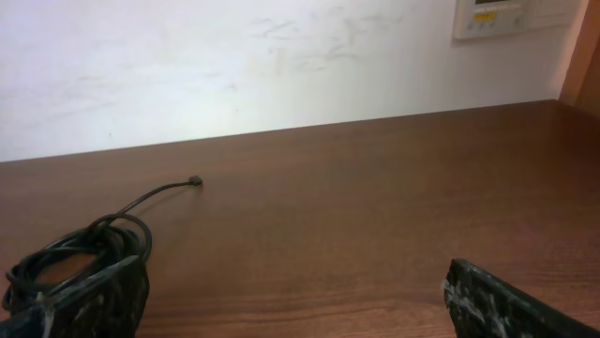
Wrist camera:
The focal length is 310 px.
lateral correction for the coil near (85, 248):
left
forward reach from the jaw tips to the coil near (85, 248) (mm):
203
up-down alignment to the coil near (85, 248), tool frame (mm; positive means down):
157
